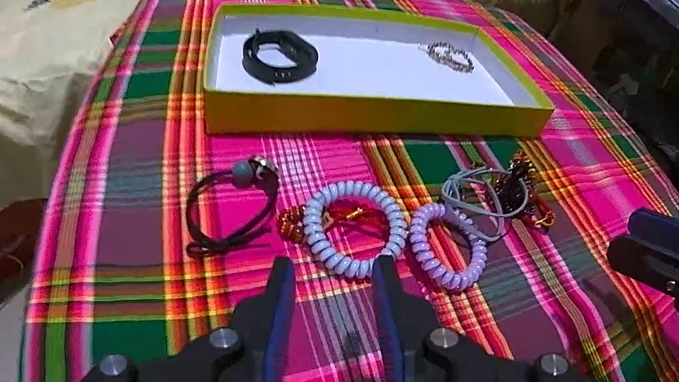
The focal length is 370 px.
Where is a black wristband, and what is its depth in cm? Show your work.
Position in the image: (301, 52)
Edge pixels: (243, 55), (318, 59)
Span in the image = √((318 − 243)² + (59 − 55)²) = 75 px
Real span ≈ 6.0 cm
Distance from the camera = focal length × real span / span in the image = 370 × 6.0 / 75 = 29.6 cm
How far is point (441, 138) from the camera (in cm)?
27.1
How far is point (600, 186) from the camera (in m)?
0.271
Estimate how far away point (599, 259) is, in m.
0.211
